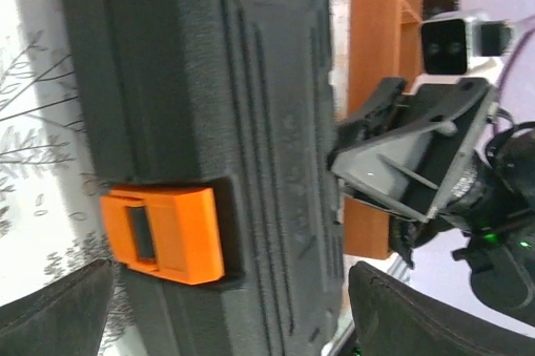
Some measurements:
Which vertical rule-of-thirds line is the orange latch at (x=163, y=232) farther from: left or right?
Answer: right
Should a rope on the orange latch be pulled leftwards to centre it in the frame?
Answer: no
